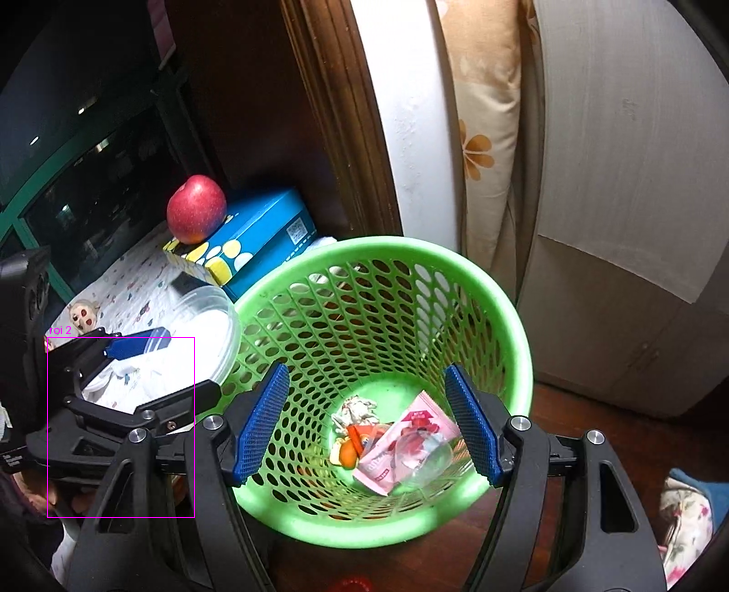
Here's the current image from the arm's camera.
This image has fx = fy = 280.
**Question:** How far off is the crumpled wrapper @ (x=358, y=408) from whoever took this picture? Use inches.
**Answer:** 14.9 inches

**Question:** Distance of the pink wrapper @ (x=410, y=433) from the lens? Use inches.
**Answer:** 11.5 inches

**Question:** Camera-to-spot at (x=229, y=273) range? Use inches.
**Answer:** 11.3 inches

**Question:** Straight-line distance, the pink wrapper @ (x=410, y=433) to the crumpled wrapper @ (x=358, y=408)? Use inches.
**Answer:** 4.2 inches

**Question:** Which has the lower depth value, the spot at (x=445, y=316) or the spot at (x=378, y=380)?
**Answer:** the spot at (x=445, y=316)

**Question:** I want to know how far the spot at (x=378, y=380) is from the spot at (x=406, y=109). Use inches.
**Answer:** 16.8 inches

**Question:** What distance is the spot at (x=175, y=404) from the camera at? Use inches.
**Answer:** 4.4 inches

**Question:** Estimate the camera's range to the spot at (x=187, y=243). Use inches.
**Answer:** 12.4 inches

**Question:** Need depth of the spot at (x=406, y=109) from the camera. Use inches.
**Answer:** 14.4 inches

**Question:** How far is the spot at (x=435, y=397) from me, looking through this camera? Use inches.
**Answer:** 15.6 inches

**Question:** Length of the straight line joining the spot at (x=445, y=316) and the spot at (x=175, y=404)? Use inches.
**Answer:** 10.0 inches

